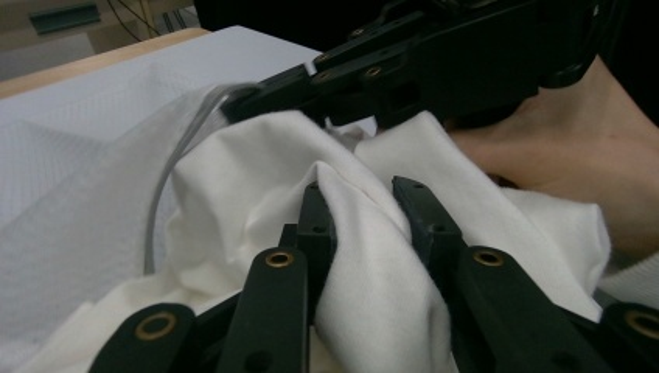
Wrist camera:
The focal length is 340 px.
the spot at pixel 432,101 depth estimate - 128 mm
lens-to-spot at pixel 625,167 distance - 128 mm
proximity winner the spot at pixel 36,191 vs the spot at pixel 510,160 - the spot at pixel 510,160
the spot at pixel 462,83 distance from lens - 127 mm
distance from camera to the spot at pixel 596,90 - 133 mm
